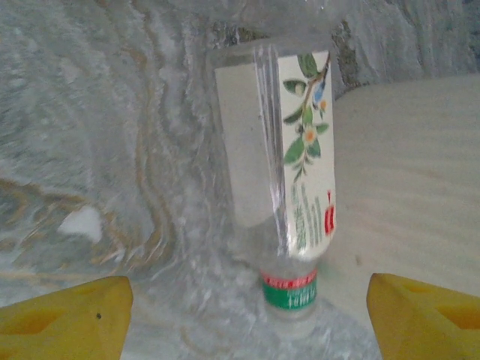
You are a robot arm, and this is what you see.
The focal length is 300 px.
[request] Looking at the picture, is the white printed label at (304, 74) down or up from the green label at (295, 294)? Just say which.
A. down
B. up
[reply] B. up
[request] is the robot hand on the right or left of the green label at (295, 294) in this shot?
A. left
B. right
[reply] A. left
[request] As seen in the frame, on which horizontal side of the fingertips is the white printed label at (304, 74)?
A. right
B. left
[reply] A. right
